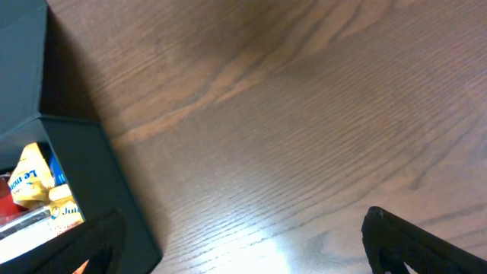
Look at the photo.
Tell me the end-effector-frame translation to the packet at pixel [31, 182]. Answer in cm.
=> left 22.0 centimetres / down 7.9 centimetres / forward 13.9 centimetres
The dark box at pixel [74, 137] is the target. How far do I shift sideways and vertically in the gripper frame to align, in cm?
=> left 17.0 centimetres / down 3.3 centimetres
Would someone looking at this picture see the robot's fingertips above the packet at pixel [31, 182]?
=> no
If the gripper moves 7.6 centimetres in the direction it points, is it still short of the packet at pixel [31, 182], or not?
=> yes
